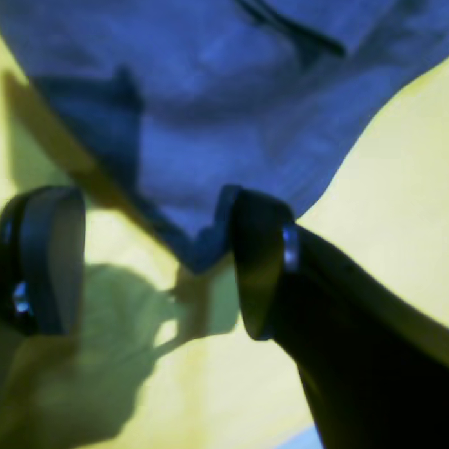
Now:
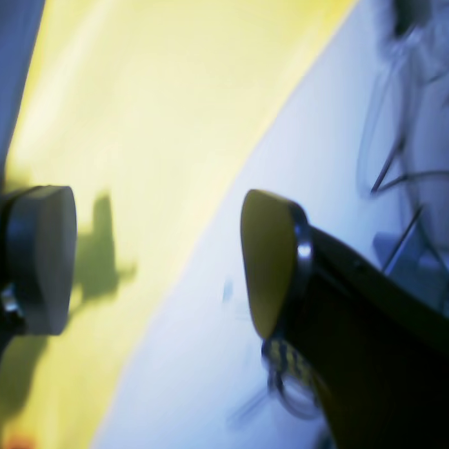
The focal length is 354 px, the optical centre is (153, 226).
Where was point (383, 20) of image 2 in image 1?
out of view
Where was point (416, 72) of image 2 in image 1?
out of view
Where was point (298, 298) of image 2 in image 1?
on the gripper
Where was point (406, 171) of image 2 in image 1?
out of view
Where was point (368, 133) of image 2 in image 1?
out of view
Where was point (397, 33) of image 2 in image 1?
out of view
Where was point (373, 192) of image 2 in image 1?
out of view
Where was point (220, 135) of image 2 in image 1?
out of view
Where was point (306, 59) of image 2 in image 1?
out of view
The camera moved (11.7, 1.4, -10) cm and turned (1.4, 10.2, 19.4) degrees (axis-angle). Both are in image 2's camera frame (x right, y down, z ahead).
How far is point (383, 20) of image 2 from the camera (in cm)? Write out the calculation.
Same point in image 1: out of view, so can't triangulate
Depth by eye ≈ 42.7 cm
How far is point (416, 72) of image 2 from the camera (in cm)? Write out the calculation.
Same point in image 1: out of view, so can't triangulate
Depth by eye ≈ 52.1 cm
